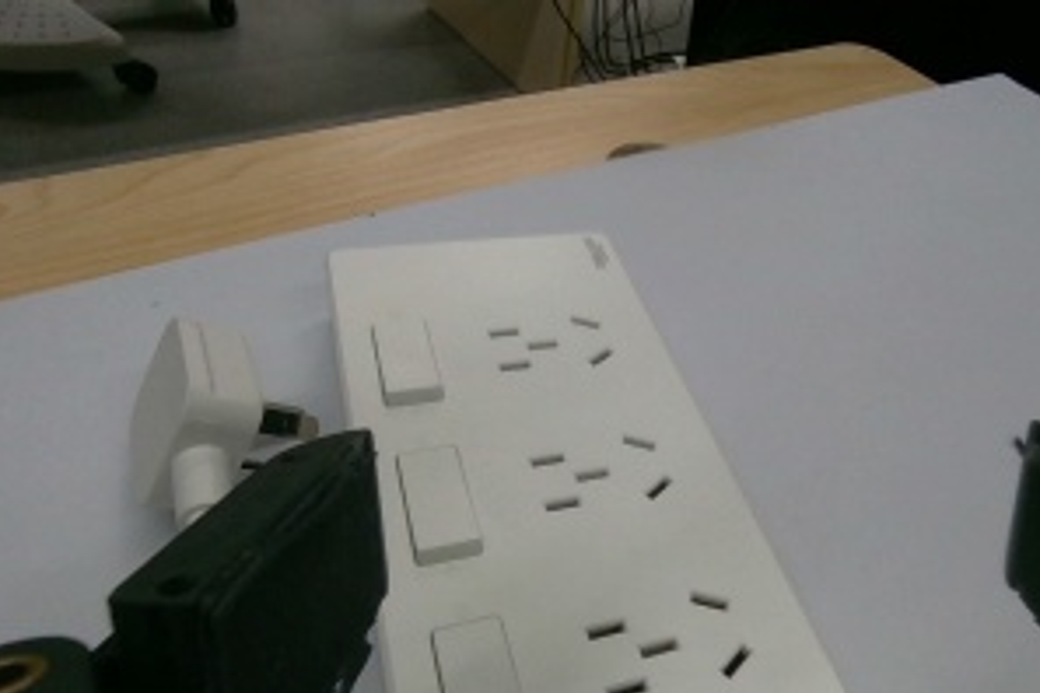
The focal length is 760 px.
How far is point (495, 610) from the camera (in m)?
0.15
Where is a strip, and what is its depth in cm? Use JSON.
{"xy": [576, 526], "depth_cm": 16.7}
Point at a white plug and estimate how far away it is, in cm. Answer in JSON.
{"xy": [201, 411], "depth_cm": 15.9}
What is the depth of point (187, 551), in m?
0.07
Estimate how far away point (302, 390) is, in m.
0.21
